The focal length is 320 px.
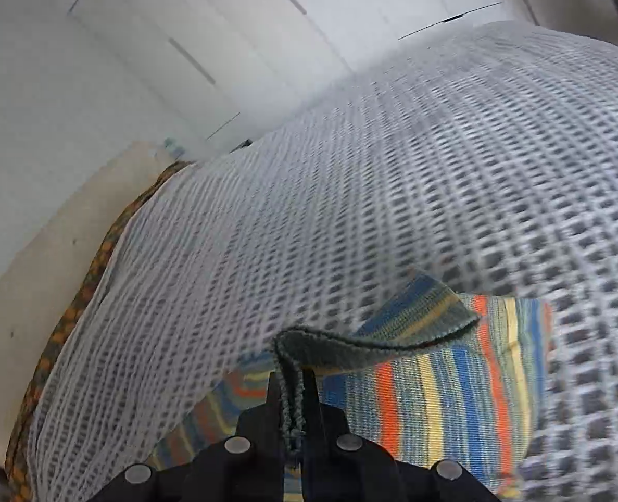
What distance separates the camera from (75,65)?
1.53m

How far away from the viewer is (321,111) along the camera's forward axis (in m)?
1.34

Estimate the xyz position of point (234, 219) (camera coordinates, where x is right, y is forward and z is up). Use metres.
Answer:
(-0.230, 0.985, 0.101)

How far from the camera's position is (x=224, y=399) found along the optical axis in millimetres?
442

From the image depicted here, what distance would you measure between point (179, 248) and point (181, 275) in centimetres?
14.2

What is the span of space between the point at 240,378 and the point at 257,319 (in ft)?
0.38

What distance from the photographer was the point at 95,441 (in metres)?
0.53

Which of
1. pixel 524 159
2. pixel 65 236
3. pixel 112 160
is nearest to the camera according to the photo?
pixel 524 159

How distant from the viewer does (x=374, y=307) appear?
405 mm

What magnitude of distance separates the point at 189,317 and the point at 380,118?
753 millimetres

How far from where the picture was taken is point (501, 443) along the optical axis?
0.19m

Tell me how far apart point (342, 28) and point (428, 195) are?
1.87 m

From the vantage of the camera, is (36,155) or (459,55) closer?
(459,55)

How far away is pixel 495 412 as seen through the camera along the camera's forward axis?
0.22 m

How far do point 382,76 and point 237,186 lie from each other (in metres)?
0.79

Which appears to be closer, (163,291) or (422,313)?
(422,313)

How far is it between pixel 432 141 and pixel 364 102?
57.3 centimetres

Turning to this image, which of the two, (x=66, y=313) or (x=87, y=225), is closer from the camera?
(x=66, y=313)

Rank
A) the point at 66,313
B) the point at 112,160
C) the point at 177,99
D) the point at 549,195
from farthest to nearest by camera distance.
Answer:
the point at 177,99 → the point at 112,160 → the point at 66,313 → the point at 549,195

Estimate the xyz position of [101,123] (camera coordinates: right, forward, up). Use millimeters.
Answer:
(-1236, 1565, 841)

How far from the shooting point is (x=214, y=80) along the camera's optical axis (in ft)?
6.68

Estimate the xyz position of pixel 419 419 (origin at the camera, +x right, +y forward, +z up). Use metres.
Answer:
(0.106, 0.255, -0.152)

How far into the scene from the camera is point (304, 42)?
1.84 m
